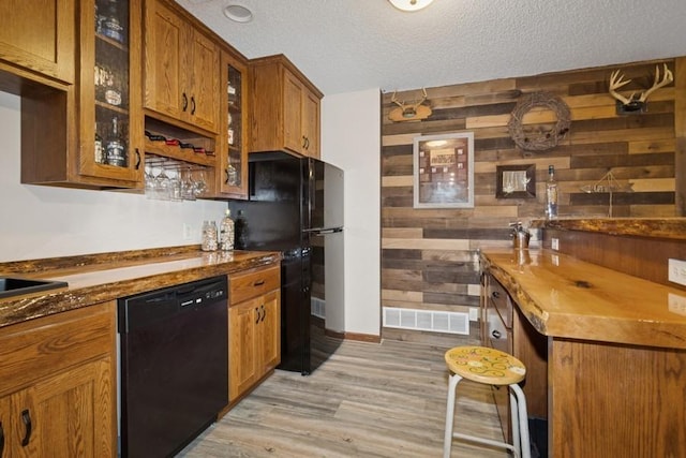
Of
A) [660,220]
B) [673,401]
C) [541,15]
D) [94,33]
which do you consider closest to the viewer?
[673,401]

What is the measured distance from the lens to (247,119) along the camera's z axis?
2590mm

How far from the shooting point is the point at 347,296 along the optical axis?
10.8 feet

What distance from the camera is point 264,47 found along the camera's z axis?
8.11ft

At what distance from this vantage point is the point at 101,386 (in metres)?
1.23

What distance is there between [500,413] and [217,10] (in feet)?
9.94

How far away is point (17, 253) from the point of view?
1509 mm

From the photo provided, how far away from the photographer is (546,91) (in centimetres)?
291

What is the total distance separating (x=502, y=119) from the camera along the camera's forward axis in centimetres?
300

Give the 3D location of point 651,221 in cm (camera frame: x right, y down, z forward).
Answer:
(105, -3, 108)

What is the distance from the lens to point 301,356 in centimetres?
250

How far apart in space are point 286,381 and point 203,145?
1869mm

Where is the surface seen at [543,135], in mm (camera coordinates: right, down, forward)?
(1841, -854, 2900)

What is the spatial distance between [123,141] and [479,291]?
301 cm

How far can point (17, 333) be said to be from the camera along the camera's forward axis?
979 millimetres

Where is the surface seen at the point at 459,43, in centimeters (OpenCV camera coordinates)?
(87, -139, 238)

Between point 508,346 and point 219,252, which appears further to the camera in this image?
point 219,252

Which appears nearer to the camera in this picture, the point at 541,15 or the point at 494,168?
the point at 541,15

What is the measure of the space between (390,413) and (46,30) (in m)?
2.62

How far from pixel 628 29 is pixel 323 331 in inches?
126

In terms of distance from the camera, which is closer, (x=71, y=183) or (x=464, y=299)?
(x=71, y=183)

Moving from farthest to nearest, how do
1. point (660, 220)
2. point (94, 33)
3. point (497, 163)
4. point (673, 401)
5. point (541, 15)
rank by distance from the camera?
point (497, 163) → point (541, 15) → point (94, 33) → point (660, 220) → point (673, 401)

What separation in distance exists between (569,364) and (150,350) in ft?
5.20
